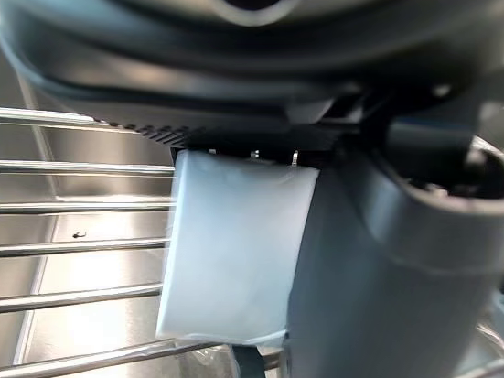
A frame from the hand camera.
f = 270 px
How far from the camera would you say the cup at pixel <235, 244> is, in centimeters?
About 7.3 centimeters.

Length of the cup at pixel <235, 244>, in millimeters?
Roughly 53 millimeters.

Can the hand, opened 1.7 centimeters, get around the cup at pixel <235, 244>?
no

